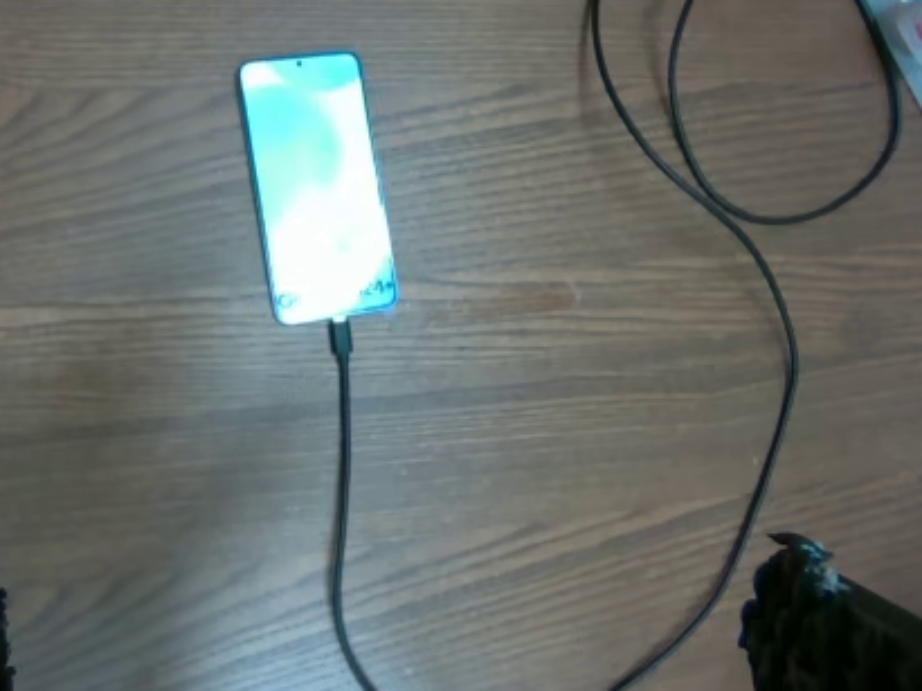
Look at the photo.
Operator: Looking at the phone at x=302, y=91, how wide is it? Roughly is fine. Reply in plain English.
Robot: Maybe 74 millimeters.
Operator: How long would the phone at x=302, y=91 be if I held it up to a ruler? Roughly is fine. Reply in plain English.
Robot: I'd guess 159 millimeters.
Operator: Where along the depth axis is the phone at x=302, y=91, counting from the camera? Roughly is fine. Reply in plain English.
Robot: About 438 millimeters from the camera.
